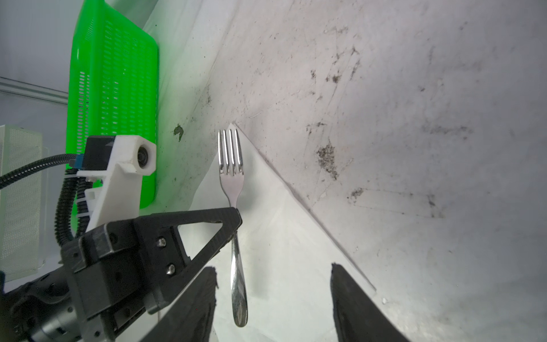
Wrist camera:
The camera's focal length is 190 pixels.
how much behind the spot at pixel (454,58) is the spot at pixel (313,209)
[m]
0.051
Compare the spot at pixel (430,208) with the spot at pixel (376,81): which one is closer to the camera?
spot at pixel (430,208)
Range to the spot at pixel (416,54)? [m]
0.123
Taking 0.23 m as the threshold, is the spot at pixel (458,312) beyond it from the camera? Return a boolean.
false
